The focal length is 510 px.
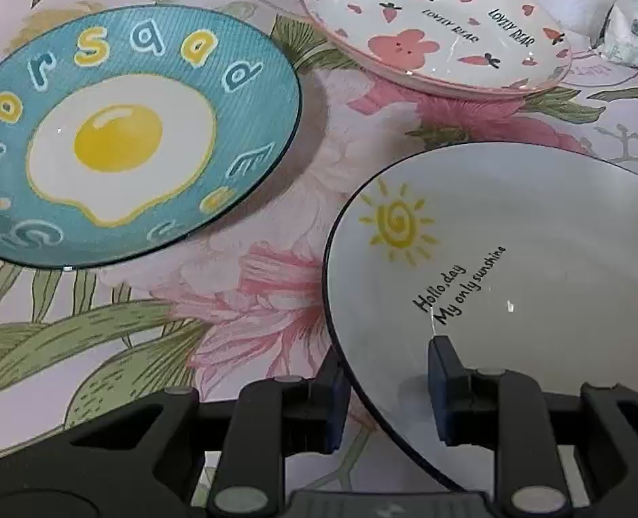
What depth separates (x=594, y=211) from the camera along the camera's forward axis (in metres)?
0.219

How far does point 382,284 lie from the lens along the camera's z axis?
187mm

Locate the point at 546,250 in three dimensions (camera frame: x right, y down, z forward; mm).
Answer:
(103, -3, 215)

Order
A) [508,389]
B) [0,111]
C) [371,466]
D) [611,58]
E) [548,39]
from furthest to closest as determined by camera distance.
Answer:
[611,58] > [548,39] > [0,111] > [371,466] > [508,389]

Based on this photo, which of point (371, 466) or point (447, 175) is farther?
point (447, 175)

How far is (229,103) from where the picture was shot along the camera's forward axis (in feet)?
0.894

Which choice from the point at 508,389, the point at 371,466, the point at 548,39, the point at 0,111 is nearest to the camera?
the point at 508,389

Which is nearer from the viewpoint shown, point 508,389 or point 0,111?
point 508,389

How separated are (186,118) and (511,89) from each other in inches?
8.03

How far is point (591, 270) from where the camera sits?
0.212 metres

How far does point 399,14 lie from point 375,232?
243 millimetres

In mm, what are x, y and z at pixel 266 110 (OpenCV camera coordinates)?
(-29, -77, 258)

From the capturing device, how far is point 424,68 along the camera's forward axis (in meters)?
0.326

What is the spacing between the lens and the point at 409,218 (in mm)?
207

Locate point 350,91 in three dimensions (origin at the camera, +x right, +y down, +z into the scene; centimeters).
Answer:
(1.9, -10.7, 31.3)

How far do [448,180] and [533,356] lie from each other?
0.278ft

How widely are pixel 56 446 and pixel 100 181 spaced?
196 millimetres

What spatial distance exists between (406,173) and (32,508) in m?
0.189

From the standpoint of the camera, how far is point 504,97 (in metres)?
0.297

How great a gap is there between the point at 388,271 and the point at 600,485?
12.7cm

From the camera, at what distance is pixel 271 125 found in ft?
0.814

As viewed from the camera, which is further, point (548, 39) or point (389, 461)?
point (548, 39)

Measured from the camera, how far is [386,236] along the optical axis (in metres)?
0.200
